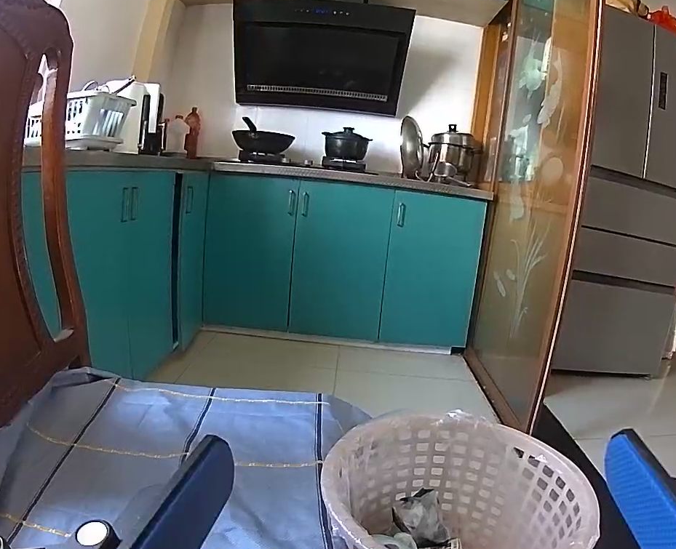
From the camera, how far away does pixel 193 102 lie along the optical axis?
2.435 metres

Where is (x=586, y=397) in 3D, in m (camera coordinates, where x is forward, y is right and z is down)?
(1.728, 1.099, 0.548)

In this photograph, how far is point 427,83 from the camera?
2.386 m

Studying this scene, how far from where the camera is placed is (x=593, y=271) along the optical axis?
1.828 metres

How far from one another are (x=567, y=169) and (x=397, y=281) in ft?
3.325

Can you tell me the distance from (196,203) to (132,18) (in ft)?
3.597

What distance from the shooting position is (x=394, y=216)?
1.994 m

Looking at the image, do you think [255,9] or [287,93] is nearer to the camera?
[255,9]

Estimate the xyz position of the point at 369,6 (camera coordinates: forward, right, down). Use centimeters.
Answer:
(192.0, 9.3, -132.2)

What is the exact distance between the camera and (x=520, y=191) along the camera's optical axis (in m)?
1.625

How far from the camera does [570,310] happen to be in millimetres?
1873

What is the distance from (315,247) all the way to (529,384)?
112.1 centimetres

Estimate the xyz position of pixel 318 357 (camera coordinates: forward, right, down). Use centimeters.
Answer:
(197.3, -9.2, 36.5)

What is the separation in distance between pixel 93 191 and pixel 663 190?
2326 mm

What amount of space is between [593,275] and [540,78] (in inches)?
37.18

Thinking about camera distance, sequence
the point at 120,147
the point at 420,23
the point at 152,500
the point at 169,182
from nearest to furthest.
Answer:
the point at 152,500
the point at 120,147
the point at 169,182
the point at 420,23

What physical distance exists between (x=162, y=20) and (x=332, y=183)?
133.8 centimetres

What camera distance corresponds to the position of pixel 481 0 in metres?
1.920

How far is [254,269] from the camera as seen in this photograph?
81.32 inches

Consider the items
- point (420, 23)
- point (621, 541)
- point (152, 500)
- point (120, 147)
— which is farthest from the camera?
point (420, 23)

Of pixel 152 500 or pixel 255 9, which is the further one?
pixel 255 9

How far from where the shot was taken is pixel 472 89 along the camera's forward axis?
2370 millimetres

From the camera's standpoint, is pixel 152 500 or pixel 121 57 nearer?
pixel 152 500
